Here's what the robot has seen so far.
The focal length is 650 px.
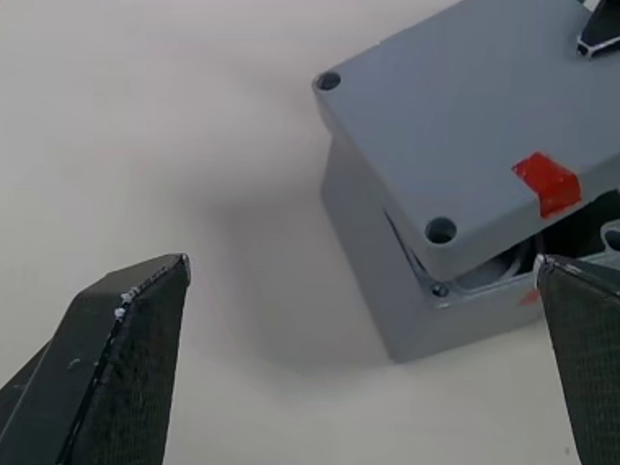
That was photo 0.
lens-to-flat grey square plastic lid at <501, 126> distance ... 156 millimeters
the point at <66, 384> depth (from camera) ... 62 millimeters
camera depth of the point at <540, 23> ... 169 millimeters
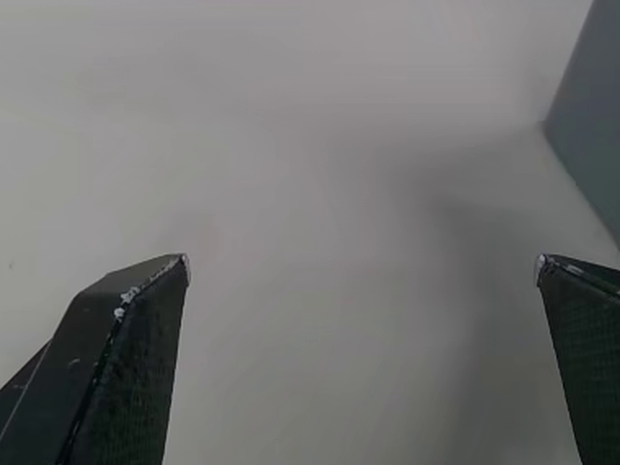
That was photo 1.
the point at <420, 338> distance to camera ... 108 millimeters
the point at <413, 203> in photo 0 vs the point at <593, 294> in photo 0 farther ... the point at <413, 203> in photo 0
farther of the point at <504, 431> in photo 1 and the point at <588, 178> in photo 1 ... the point at <588, 178> in photo 1
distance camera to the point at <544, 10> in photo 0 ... 172 millimeters
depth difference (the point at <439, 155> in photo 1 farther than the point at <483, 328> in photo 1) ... 20 millimeters
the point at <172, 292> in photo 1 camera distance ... 85 millimeters
